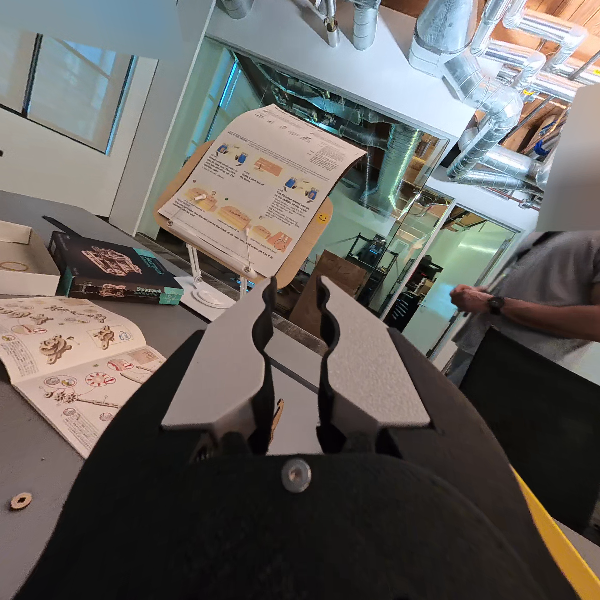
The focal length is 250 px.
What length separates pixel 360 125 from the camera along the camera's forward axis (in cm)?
397.3

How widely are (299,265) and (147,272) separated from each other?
29.7 cm

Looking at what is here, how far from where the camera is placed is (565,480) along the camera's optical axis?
67.4 centimetres

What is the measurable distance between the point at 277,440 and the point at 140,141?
3.843 m

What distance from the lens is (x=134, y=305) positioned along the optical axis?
44.4 cm

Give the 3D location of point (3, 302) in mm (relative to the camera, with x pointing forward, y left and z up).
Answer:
(307, 361, -3)

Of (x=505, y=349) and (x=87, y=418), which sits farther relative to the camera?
(x=505, y=349)

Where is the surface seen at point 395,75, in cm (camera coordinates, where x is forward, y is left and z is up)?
(240.1, -91.1, 214.2)

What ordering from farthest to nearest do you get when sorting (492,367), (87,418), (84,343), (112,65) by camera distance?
(112,65), (492,367), (84,343), (87,418)

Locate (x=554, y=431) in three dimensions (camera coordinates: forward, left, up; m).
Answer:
(0.692, -0.700, -0.362)

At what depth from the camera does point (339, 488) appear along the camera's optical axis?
0.158 feet

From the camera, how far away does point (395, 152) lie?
4.002 meters

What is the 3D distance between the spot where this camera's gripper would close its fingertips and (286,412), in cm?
29.5

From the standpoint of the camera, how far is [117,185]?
3.093 m

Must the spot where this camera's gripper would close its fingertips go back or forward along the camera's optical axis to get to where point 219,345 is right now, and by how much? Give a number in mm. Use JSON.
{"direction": "back", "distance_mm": 66}

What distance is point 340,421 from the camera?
0.235 ft

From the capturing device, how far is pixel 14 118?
81.79 inches

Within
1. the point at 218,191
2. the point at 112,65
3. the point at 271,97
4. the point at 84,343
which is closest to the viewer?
the point at 84,343

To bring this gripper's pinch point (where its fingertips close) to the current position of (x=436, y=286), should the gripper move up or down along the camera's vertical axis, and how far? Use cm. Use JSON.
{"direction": "up", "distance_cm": 23.8}

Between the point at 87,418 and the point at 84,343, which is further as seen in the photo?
the point at 84,343

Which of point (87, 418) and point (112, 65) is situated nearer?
point (87, 418)

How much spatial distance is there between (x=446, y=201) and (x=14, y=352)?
15.260 feet

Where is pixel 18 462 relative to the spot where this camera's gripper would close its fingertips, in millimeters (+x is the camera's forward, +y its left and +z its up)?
(34, 208, -134)

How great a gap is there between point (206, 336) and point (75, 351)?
296 mm

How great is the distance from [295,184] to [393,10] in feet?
10.472

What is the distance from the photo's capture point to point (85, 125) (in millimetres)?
2575

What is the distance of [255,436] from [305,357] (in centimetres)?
31.9
